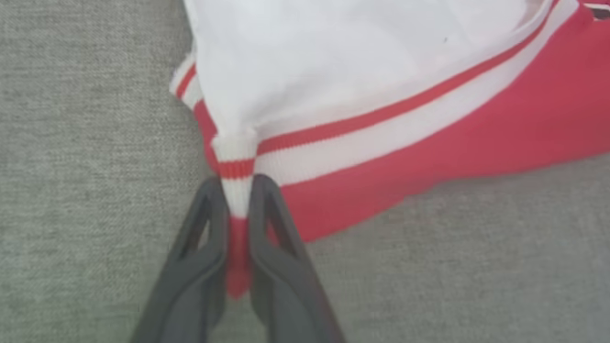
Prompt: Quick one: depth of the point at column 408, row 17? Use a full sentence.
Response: The point at column 408, row 17 sits 5.3 inches from the camera.

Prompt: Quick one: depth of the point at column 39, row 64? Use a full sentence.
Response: The point at column 39, row 64 sits 5.2 inches from the camera.

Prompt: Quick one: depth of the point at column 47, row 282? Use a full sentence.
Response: The point at column 47, row 282 sits 4.6 inches from the camera.

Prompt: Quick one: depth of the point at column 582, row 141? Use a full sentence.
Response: The point at column 582, row 141 sits 6.9 inches from the camera.

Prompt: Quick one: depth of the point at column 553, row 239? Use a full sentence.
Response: The point at column 553, row 239 sits 6.5 inches from the camera.

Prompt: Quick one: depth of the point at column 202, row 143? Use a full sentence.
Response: The point at column 202, row 143 sits 5.5 inches from the camera.

